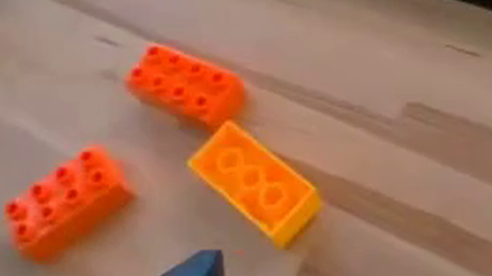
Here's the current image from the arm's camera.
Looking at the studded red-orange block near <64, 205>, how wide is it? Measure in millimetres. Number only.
36
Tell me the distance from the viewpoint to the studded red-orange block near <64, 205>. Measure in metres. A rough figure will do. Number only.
0.33
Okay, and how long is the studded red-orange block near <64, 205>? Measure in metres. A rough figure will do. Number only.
0.07
